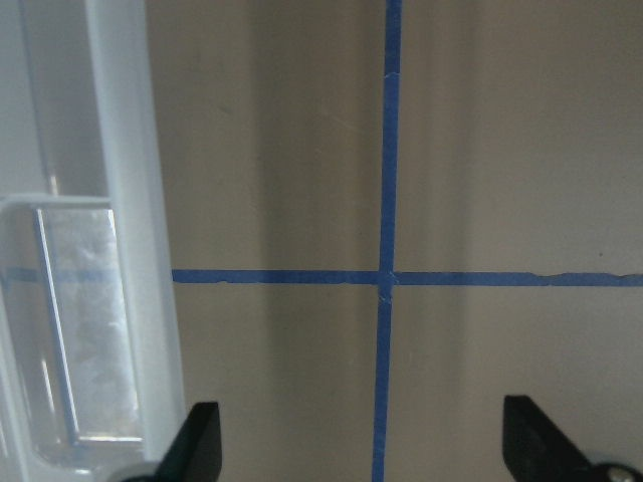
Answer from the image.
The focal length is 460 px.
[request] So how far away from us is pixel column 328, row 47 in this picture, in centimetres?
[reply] 29.3 centimetres
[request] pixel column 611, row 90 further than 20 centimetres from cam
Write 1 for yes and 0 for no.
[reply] 1
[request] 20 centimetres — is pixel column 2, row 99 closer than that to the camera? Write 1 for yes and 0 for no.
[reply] 0
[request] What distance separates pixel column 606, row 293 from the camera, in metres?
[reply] 0.332 metres
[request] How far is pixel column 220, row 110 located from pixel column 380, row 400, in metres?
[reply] 0.240 metres
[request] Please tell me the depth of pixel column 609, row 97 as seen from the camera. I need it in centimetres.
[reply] 29.9 centimetres
